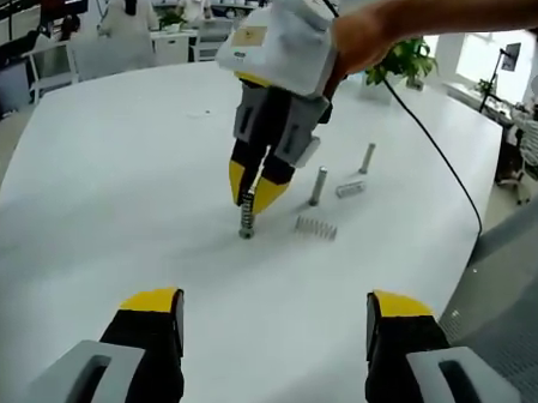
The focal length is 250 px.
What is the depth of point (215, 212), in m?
0.313
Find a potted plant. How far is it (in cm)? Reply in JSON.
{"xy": [410, 59], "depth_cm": 73.4}
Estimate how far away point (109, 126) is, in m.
0.462
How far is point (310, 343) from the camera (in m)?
0.194
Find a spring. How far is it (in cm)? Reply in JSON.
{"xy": [306, 226], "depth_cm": 31.6}
